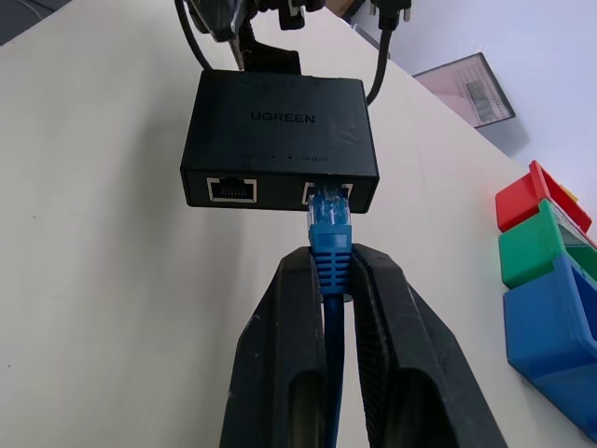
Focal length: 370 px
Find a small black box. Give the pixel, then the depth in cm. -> (280, 121), 13.6 cm
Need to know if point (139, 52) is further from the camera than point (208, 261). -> yes
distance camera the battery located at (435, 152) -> no battery in view
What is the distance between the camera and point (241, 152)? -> around 12.4 cm
